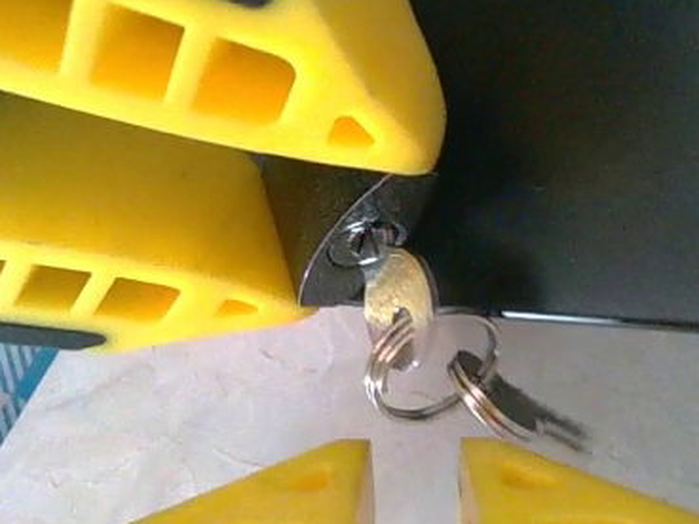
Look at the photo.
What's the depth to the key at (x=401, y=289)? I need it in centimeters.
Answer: 10.4 centimeters or so.
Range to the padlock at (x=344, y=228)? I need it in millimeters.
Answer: Close to 105 millimeters.
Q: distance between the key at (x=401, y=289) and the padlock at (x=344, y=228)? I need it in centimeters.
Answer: Straight line: 1.2 centimeters.
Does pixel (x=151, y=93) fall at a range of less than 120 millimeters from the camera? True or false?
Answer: True
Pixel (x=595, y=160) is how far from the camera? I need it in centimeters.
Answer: Estimated at 8.8 centimeters.
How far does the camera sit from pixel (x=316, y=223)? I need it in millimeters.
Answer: Maybe 109 millimeters.
